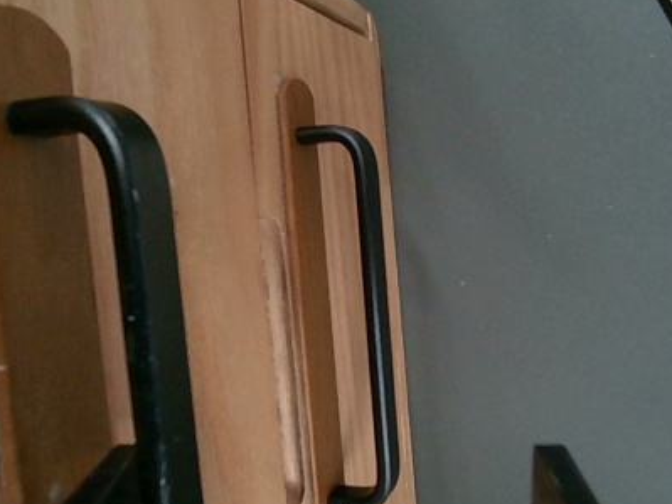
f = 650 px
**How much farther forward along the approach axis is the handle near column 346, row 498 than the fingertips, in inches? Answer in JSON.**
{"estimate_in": 4.9}

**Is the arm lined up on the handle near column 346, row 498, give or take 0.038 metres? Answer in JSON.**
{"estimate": false}

